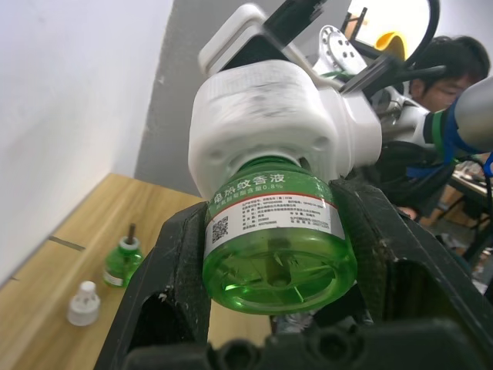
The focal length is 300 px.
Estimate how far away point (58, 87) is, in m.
0.293
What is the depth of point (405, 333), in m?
0.053
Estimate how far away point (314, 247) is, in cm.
7.3
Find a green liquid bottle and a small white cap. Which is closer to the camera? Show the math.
Green liquid bottle: at (273, 238), depth ≈ 7.2 cm
Small white cap: at (82, 303), depth ≈ 27.2 cm
Comparison: 7.2 < 27.2
Closer to the camera: green liquid bottle
